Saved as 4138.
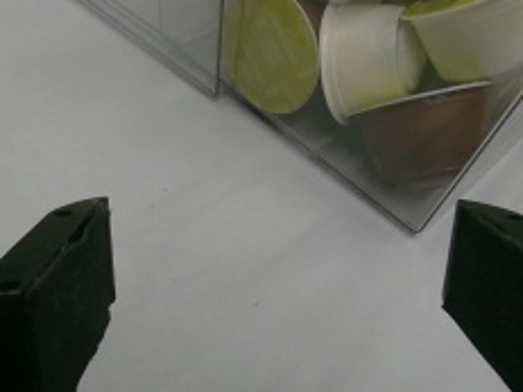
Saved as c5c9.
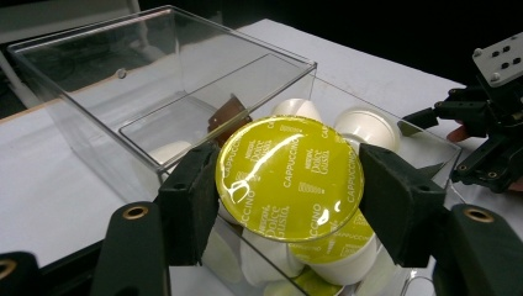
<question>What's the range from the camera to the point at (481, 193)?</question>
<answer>approximately 9 in</answer>
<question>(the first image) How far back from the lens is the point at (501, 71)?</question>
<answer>approximately 8 in</answer>
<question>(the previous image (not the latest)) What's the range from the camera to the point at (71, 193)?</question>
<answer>approximately 9 in</answer>
